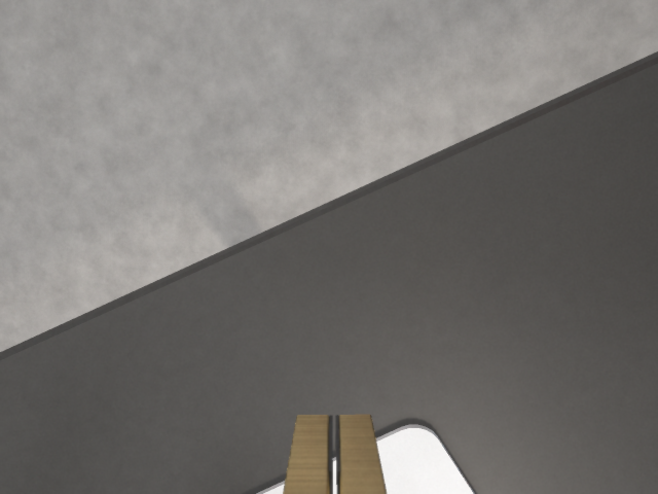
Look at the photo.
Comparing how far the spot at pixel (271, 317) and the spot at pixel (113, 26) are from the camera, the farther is the spot at pixel (113, 26).
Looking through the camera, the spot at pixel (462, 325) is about 177 mm away.
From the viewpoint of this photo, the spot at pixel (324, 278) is 178 mm away.
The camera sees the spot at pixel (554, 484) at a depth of 192 mm.
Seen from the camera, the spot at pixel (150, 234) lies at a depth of 1046 mm.
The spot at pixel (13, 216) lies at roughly 1073 mm from the camera.
